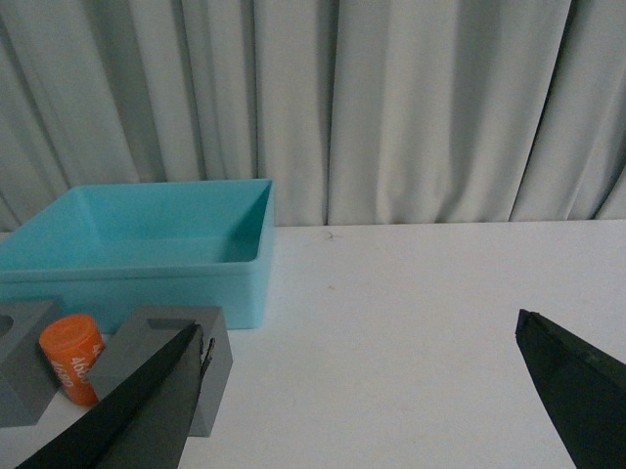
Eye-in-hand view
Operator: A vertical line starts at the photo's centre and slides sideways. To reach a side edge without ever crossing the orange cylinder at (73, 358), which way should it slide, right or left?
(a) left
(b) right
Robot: b
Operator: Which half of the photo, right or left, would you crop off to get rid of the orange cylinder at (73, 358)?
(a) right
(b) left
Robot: b
